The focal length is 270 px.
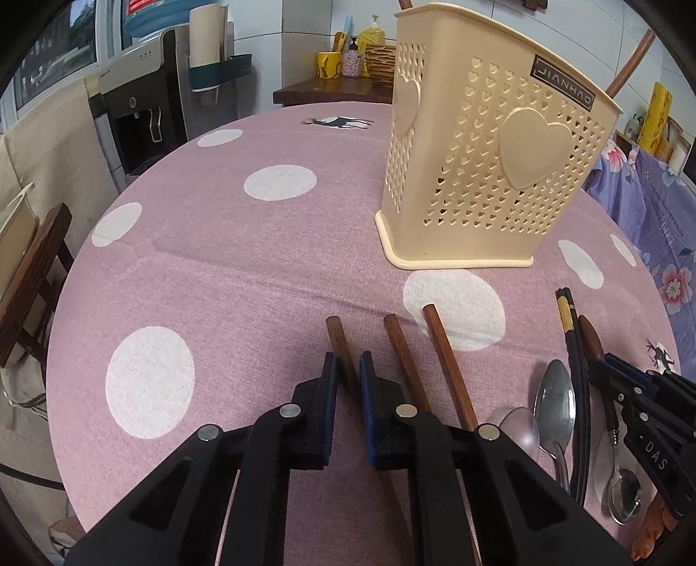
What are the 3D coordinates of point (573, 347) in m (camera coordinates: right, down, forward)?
(0.158, 0.039, 0.135)

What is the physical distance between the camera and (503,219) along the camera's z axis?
0.471ft

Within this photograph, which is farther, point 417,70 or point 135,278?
point 135,278

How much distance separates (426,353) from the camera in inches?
5.37

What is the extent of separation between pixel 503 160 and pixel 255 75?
2.616 ft

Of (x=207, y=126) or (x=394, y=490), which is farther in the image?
(x=207, y=126)

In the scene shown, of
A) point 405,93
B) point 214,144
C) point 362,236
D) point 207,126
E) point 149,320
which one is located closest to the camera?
point 405,93

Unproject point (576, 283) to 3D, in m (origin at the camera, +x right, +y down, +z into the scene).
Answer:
(0.210, -0.008, 0.180)

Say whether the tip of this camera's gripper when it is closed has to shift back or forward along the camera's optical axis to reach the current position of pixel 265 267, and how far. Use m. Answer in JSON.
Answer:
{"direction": "forward", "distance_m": 0.035}

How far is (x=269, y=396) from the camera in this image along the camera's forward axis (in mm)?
117

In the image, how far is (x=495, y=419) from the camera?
11.4 centimetres

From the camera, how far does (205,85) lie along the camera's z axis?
407mm

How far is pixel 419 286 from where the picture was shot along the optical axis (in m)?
0.16

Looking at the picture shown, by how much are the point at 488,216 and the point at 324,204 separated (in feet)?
0.42

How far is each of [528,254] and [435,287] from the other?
3.70 inches

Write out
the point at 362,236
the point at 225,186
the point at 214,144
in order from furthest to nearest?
the point at 214,144
the point at 225,186
the point at 362,236

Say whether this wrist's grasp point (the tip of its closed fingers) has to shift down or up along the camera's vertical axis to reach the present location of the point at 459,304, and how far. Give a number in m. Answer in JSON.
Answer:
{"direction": "up", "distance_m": 0.027}

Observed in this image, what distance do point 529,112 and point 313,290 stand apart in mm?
154

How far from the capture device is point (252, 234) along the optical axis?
184 millimetres

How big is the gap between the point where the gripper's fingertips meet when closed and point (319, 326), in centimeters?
2.6

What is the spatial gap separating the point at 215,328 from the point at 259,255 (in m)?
0.06

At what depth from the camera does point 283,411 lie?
0.07m

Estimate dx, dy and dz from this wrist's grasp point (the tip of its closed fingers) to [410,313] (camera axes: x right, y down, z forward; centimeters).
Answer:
(3.6, -2.3, 2.1)

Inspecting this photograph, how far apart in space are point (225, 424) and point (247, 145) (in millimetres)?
317

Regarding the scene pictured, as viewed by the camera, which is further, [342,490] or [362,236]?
[362,236]

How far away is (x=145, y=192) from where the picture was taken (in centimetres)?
22.4

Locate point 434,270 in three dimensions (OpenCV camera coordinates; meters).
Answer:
(0.057, -0.015, 0.173)
